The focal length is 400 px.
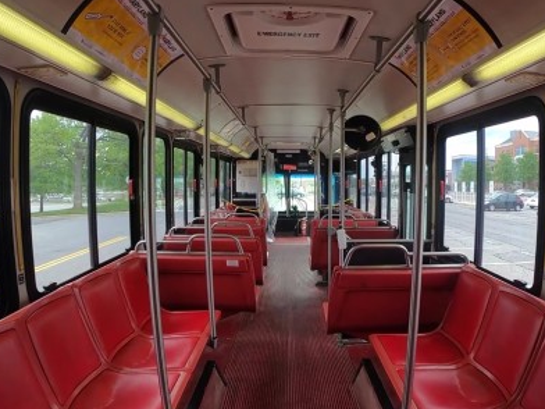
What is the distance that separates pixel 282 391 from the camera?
10.2 ft

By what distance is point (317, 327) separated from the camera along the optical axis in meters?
4.45

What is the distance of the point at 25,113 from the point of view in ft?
11.2

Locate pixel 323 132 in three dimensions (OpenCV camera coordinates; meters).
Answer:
(1.01, -1.38, 7.68)

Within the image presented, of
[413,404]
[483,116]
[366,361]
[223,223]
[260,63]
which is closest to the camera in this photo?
[413,404]

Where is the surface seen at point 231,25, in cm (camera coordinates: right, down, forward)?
(-25, -117, 272)

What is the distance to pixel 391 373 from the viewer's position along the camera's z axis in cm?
241

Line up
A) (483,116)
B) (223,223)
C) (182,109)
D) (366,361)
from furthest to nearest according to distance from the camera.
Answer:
1. (223,223)
2. (182,109)
3. (483,116)
4. (366,361)

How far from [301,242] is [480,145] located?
7084 millimetres

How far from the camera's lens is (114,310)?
316cm

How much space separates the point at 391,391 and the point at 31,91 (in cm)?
347

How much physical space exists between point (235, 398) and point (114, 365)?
883 mm

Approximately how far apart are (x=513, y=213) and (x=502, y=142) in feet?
2.68

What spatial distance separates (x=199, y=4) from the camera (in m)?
2.42

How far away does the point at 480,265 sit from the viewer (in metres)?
4.29

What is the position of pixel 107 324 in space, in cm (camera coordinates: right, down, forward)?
(-112, 84, 300)

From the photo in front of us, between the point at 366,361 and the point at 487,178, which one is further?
the point at 487,178

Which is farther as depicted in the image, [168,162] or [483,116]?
[168,162]

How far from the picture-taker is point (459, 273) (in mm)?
3069

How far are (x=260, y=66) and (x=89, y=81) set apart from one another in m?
1.34

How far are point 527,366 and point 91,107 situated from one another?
445cm

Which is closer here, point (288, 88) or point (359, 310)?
point (359, 310)

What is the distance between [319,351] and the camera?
12.5ft
